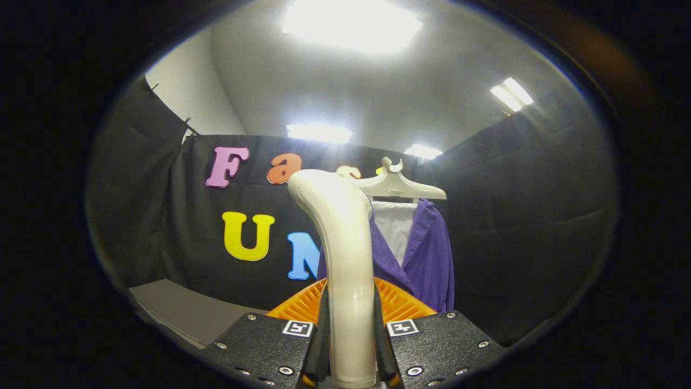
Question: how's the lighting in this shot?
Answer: Bright overhead, with the ceiling lights blown out to white.

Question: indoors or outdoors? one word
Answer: Indoors

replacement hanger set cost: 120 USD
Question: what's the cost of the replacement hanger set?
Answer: 120 USD

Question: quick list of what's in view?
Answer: colourful letters, purple garment, white hanger, curved white object, black curtains, gripper

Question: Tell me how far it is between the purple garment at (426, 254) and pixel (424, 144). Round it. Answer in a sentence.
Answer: Going straight from the purple garment at (426, 254) to pixel (424, 144) covers 3.39 m.

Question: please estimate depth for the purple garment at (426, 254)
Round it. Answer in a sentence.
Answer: The image puts the purple garment at (426, 254) at a depth of 0.42 m.

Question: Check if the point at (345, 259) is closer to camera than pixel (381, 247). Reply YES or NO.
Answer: YES

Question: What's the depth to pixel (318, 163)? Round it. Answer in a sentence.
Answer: From the lens, pixel (318, 163) is about 1.10 m away.

